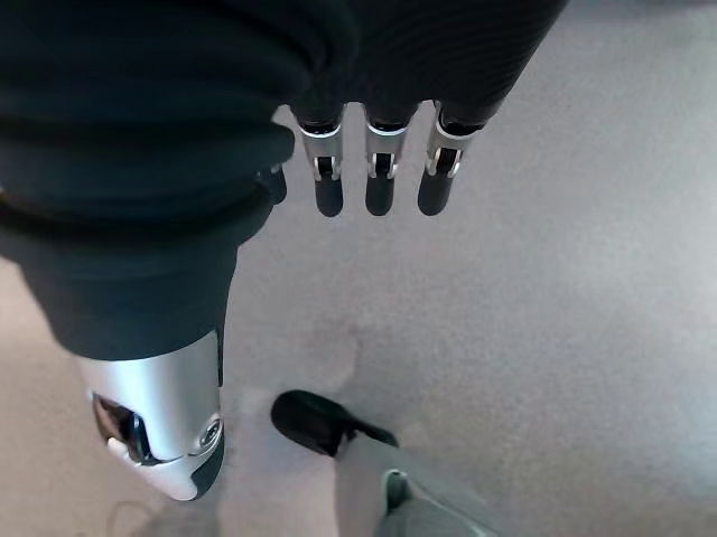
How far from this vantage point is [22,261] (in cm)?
6.4

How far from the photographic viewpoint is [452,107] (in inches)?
4.31

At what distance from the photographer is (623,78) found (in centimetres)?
67.4

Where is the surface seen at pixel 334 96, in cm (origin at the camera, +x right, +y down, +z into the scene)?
(-0.2, -5.1, 9.5)

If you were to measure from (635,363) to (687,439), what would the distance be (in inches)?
4.92

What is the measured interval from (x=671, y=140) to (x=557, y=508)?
2.198 feet

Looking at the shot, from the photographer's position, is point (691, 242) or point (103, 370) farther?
point (691, 242)

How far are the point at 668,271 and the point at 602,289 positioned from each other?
0.394 feet

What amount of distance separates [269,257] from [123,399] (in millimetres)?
499

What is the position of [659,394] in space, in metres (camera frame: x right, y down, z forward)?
(0.476, 0.162, 0.527)

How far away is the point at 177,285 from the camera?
3.05 inches

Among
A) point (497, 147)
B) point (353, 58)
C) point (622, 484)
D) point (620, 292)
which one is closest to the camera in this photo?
point (353, 58)

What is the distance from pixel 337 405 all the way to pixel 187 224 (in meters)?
0.498

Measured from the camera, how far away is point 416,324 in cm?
55.8

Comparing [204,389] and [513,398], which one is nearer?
[204,389]

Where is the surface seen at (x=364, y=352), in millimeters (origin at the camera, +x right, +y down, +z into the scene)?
(35, 104, 548)

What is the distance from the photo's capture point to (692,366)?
53.7 centimetres

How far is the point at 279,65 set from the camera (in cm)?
6.5

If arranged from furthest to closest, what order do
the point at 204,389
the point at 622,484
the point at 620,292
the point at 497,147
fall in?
1. the point at 497,147
2. the point at 620,292
3. the point at 622,484
4. the point at 204,389

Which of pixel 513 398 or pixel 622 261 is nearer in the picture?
pixel 513 398

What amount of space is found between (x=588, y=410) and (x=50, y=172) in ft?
2.143

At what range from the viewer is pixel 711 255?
58.3cm

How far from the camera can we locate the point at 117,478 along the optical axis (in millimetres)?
515
